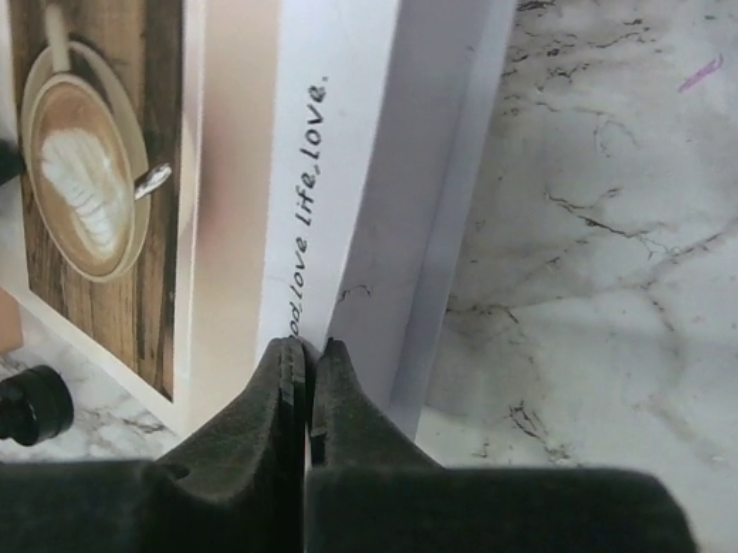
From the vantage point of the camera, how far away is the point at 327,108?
0.127 metres

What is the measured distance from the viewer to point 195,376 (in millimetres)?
183

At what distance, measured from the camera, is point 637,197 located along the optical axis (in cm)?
17.4

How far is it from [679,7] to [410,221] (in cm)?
8.8

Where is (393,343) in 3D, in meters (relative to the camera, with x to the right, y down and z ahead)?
(0.006, 0.018, 0.167)

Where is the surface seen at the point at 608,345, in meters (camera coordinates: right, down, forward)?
(0.071, 0.021, 0.187)

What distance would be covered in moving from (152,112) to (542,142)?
0.111 meters

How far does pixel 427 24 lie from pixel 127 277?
0.405 ft

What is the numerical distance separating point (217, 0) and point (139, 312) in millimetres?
100

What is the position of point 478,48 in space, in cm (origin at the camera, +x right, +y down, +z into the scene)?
(2.5, -5.3, 14.5)

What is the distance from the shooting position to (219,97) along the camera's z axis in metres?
0.147

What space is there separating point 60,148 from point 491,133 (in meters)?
0.139

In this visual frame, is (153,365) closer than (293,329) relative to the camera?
No

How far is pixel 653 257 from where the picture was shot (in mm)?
176

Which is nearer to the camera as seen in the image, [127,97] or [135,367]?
[127,97]

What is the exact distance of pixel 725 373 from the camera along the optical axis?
174 millimetres

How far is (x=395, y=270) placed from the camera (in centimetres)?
15.4

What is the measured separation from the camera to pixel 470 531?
31mm

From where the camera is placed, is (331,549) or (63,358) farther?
(63,358)

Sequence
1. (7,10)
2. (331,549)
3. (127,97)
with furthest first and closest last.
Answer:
(7,10) > (127,97) > (331,549)

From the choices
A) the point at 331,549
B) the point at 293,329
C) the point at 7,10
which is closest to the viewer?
the point at 331,549

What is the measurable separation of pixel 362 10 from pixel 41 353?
29.9 cm

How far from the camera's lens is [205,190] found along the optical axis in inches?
6.26
